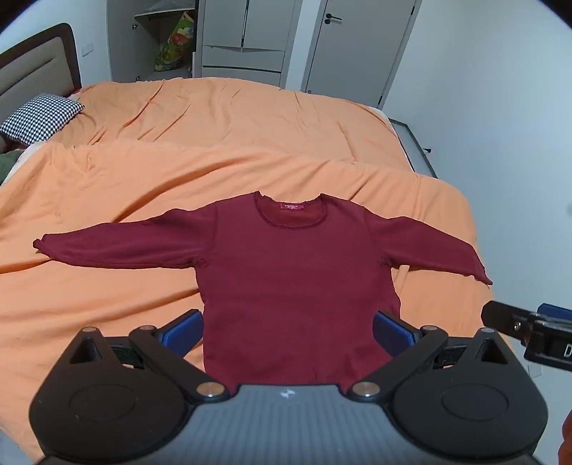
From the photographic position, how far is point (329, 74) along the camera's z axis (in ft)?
7.434

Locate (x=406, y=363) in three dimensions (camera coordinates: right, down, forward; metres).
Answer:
(0.035, 0.035, 0.071)

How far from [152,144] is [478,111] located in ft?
6.958

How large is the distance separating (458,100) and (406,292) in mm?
2099

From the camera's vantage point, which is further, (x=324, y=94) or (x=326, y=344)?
(x=324, y=94)

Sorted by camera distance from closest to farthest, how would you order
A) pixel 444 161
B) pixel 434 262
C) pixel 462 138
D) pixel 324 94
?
pixel 434 262
pixel 462 138
pixel 444 161
pixel 324 94

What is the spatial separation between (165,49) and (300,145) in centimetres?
277.3

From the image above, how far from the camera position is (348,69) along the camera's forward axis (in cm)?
220.0

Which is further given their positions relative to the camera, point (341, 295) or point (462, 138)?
point (462, 138)

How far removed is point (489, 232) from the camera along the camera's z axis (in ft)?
4.647

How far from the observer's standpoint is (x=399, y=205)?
27.38 inches

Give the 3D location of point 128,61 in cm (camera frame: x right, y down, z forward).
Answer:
(-182.7, -207.9, 194.5)

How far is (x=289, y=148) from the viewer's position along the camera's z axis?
0.977 m

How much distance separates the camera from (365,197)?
27.25 inches

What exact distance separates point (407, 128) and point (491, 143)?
4.423 feet

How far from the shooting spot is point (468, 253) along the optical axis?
2.101ft

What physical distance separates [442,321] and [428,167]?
210.0 centimetres

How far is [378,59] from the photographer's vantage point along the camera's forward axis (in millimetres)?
2050

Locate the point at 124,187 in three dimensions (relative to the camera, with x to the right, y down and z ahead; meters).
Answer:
(-0.426, -0.155, 0.559)

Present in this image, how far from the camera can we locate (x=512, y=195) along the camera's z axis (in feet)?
3.948

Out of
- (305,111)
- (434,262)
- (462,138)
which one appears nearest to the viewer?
(434,262)

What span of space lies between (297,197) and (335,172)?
15.3cm

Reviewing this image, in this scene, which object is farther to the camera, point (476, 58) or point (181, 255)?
point (476, 58)
